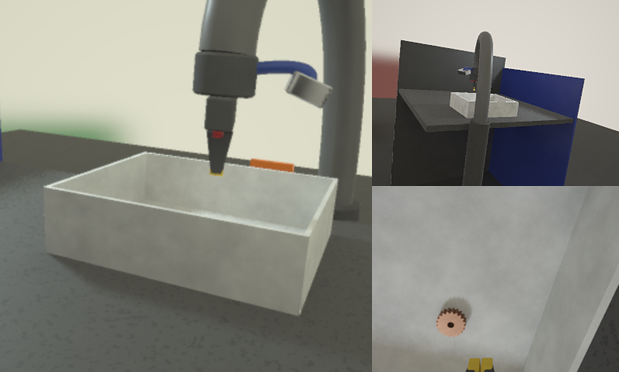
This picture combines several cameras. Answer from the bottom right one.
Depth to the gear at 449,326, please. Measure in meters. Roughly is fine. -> approx. 0.23 m
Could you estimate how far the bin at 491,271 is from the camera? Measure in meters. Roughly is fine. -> approx. 0.21 m
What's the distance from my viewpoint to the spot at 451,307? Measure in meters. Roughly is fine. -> approx. 0.23 m
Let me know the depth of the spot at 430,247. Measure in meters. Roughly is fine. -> approx. 0.20 m
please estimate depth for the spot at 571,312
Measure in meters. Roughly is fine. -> approx. 0.17 m
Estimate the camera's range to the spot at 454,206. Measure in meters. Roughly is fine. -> approx. 0.19 m
